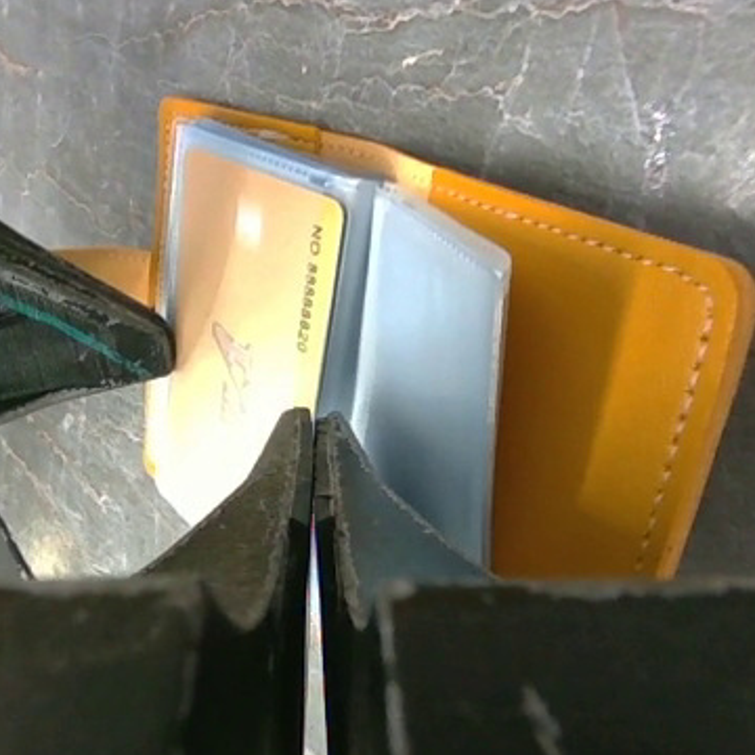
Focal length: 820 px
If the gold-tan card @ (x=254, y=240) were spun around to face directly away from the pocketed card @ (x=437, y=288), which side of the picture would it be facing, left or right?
left
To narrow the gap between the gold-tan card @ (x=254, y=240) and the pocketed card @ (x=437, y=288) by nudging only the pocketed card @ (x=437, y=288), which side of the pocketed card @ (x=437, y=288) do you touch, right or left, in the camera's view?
right
